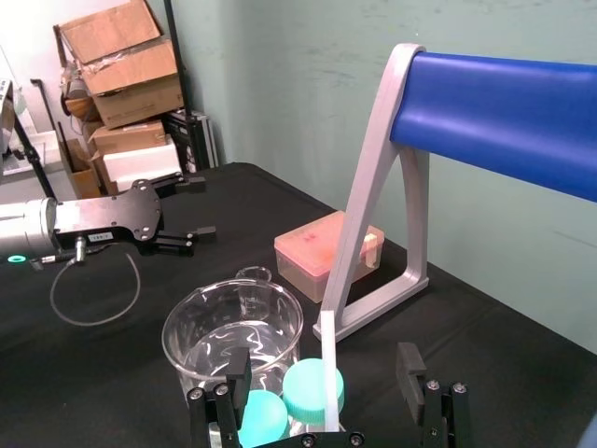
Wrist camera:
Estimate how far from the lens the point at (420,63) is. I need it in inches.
10.8
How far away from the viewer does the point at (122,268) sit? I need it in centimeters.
50.7
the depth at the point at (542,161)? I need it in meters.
0.219
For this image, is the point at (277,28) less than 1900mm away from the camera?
yes
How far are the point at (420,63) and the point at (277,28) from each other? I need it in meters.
0.915
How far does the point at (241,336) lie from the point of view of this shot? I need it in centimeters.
29.4
